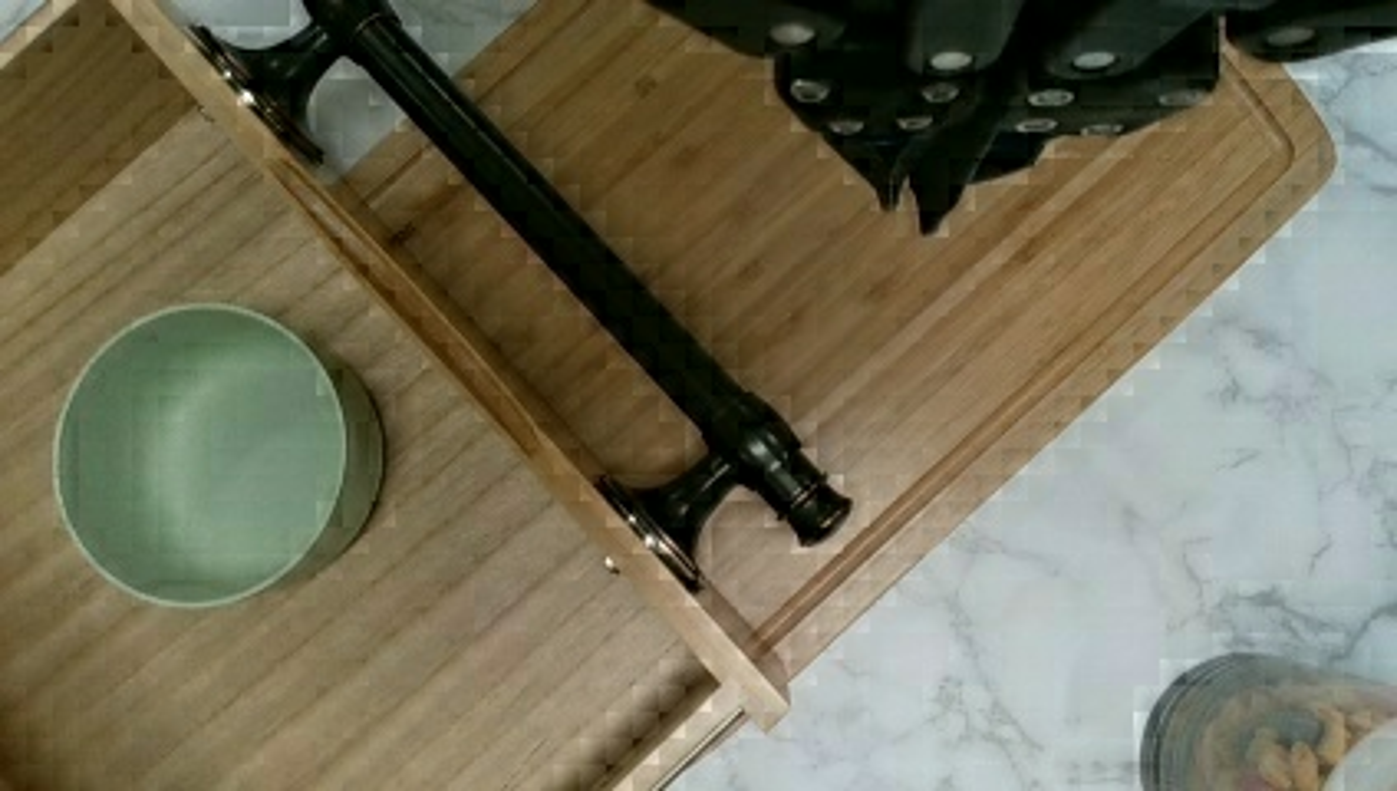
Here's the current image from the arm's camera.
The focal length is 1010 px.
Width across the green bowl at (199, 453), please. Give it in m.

0.115

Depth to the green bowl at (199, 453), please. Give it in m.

0.420

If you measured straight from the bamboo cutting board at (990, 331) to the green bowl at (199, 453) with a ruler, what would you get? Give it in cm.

33.4

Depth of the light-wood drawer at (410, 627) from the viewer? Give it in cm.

41.6

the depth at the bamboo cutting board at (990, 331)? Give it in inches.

17.2

